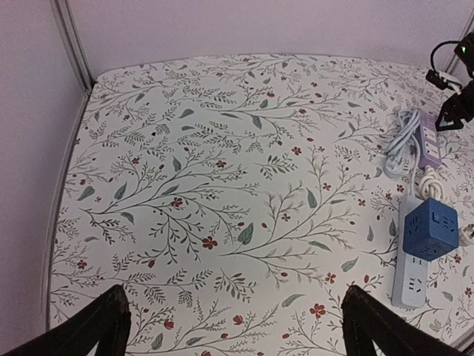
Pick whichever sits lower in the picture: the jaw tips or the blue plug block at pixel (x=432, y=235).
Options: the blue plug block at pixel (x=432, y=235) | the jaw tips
the jaw tips
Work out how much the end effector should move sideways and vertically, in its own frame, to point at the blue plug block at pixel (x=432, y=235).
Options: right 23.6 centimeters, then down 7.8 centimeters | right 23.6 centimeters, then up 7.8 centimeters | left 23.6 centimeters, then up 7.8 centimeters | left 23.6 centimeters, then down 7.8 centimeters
right 23.6 centimeters, then down 7.8 centimeters
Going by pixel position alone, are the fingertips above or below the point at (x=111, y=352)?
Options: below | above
above
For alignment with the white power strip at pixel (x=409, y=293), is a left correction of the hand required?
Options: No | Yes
No
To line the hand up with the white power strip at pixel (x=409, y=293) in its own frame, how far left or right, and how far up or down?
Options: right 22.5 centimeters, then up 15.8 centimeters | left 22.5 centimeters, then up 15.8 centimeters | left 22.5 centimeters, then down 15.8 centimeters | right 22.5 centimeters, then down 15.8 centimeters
right 22.5 centimeters, then down 15.8 centimeters
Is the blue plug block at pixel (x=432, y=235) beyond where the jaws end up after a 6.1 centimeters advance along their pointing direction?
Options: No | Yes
Yes
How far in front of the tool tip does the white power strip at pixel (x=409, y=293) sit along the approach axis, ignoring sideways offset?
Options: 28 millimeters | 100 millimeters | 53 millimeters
100 millimeters
